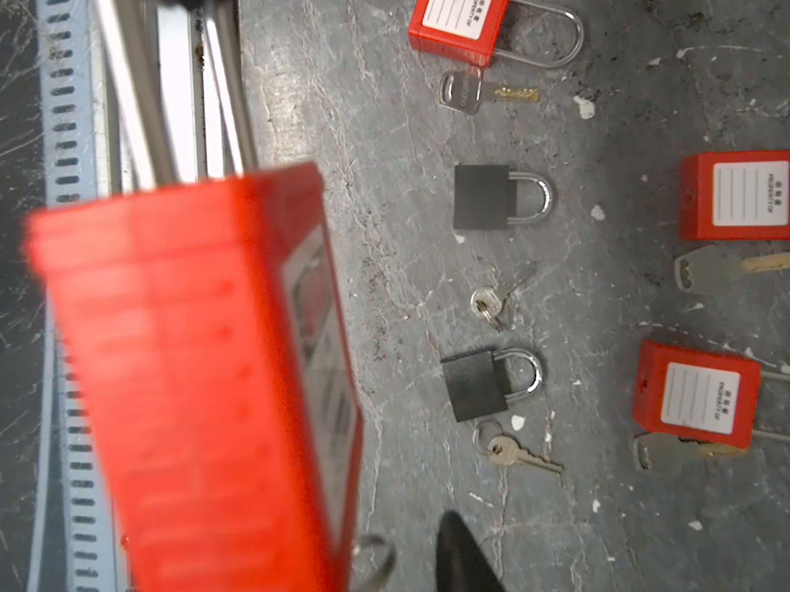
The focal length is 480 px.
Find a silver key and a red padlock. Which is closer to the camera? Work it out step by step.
Silver key: at (505, 451), depth ~ 26.3 cm
Red padlock: at (744, 192), depth ~ 22.1 cm
Comparison: 22.1 < 26.3
Closer: red padlock
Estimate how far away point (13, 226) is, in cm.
32.2
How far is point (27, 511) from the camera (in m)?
0.325
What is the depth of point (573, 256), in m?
0.255
